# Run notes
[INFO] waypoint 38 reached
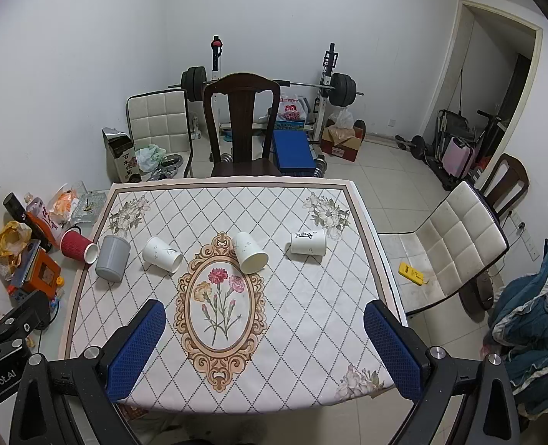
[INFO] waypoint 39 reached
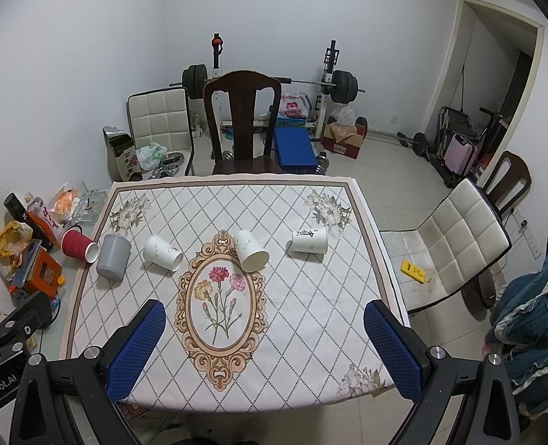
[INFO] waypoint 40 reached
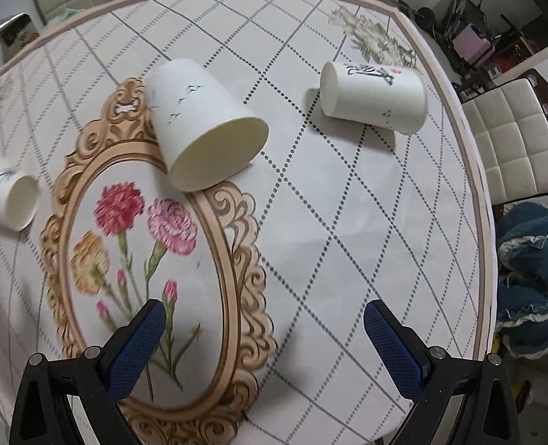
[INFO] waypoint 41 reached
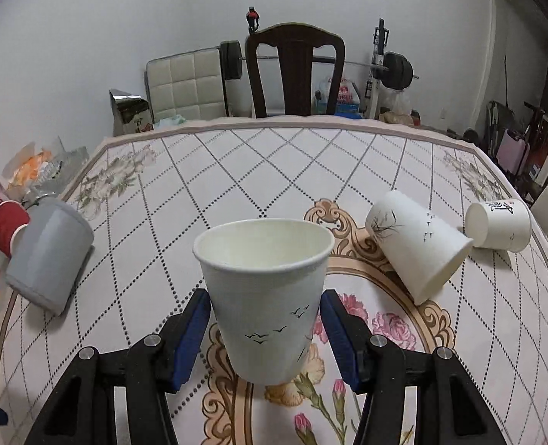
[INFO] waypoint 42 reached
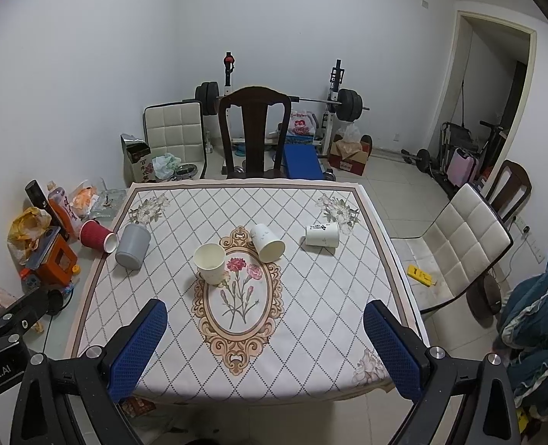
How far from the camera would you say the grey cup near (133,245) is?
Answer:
533 mm
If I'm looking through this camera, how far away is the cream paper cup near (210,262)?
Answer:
520 mm
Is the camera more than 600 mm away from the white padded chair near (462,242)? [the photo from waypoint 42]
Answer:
yes
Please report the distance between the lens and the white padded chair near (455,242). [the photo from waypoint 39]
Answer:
862 mm
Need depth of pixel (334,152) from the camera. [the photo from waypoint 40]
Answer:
206 mm
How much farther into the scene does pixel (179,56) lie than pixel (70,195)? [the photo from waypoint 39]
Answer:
1046 mm
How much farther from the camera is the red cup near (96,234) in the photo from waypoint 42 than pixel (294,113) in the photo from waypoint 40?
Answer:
345 mm
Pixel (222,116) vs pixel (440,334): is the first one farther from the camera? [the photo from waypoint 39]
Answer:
yes
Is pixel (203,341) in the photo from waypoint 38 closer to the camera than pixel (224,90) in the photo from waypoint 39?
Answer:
yes
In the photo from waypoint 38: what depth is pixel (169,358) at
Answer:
418 mm
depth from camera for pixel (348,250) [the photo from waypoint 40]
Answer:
197 mm
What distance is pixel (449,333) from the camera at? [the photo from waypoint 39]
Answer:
1129 mm
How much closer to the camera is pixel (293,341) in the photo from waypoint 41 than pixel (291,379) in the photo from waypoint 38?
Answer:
320 mm
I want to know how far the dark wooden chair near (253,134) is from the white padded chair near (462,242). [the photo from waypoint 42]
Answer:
1276 mm
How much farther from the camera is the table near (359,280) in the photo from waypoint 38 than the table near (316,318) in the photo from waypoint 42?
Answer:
82 mm
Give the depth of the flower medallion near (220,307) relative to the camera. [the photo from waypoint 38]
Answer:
515 mm
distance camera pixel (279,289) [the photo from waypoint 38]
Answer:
560 mm
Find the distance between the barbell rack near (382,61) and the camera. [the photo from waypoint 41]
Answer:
1418 mm
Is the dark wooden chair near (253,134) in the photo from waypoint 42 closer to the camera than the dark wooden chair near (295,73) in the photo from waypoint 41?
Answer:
no
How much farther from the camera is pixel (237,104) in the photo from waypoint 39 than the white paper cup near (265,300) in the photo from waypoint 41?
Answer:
1088 mm
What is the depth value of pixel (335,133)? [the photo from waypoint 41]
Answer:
384 mm
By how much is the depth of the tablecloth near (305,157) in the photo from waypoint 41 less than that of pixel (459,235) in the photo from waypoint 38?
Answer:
514 mm
